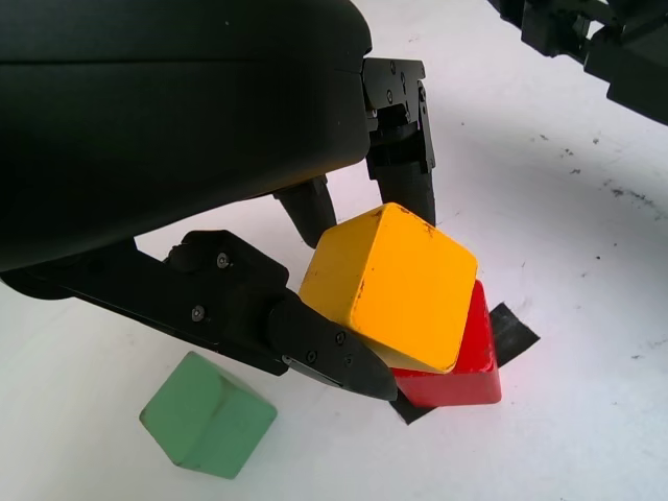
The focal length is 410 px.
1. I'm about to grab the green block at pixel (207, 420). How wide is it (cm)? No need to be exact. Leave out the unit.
7
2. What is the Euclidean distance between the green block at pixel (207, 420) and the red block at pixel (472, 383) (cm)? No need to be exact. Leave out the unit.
14
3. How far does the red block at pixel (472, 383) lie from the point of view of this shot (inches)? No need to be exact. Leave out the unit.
8
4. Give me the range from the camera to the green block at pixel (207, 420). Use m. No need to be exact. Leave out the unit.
0.21
